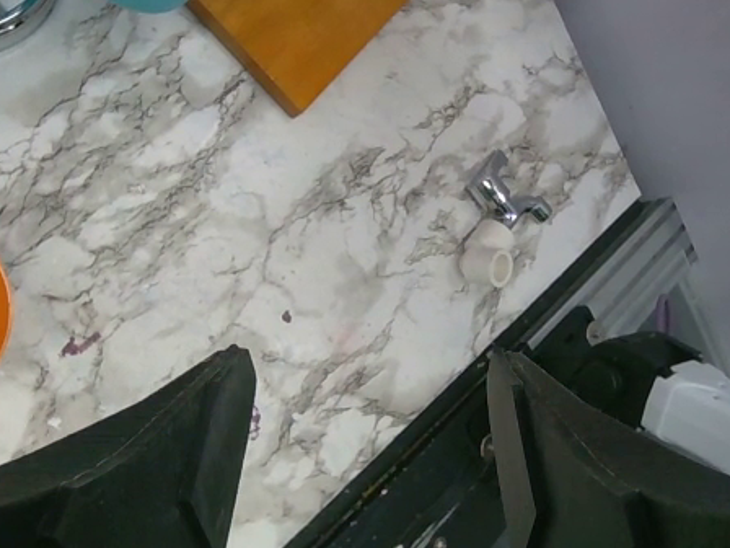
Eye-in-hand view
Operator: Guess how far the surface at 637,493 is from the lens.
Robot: approximately 6.6 centimetres
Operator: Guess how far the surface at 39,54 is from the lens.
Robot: approximately 42.3 centimetres
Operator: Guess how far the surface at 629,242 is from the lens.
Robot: approximately 72.1 centimetres
